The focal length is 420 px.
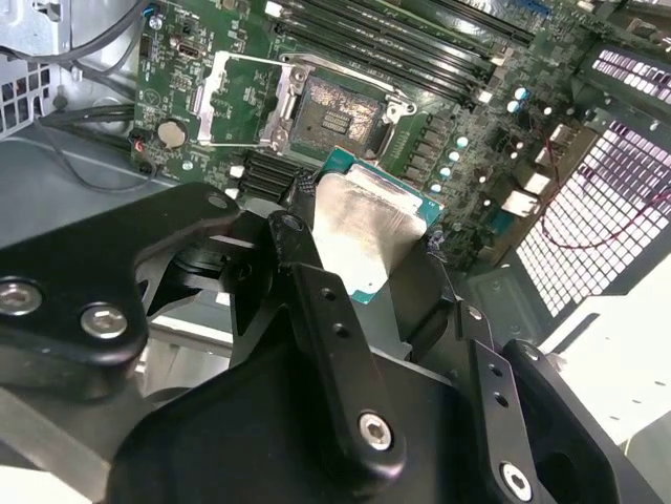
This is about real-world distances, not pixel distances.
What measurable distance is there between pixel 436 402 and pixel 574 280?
0.218 meters

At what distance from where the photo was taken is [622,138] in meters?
0.253

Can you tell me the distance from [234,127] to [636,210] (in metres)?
0.265

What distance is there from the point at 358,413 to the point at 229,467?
0.020 m

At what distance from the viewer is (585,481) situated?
0.270ft

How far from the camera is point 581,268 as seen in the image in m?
0.254

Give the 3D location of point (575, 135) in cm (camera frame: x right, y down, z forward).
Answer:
(17.1, -8.1, 29.2)

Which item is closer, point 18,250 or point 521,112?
point 18,250

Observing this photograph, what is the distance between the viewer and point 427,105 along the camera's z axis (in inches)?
11.74

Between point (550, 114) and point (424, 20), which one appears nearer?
point (424, 20)

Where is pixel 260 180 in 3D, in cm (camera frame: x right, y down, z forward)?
(-5.8, -5.6, 33.3)

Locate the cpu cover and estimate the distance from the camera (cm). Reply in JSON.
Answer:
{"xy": [246, 101], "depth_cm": 30.0}

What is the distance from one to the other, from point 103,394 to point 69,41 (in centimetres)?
22.9

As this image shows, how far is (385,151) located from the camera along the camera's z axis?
0.319 m

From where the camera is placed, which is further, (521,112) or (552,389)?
(521,112)

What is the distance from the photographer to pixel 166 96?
29.9 cm

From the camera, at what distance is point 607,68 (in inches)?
10.02

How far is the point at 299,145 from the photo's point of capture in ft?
1.034
